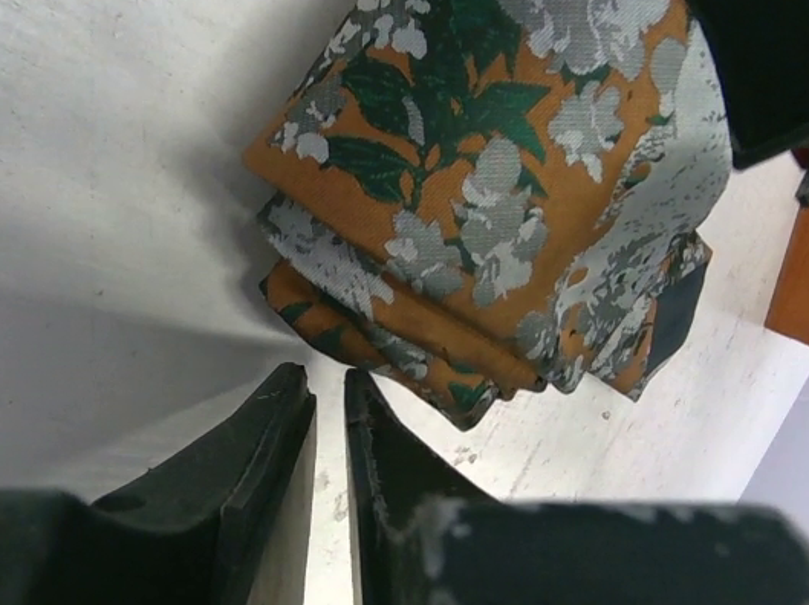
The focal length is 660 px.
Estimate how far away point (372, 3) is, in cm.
10.2
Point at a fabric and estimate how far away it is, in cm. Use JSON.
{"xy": [488, 153], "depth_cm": 10.0}
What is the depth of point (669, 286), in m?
0.28
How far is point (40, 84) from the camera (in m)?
0.10
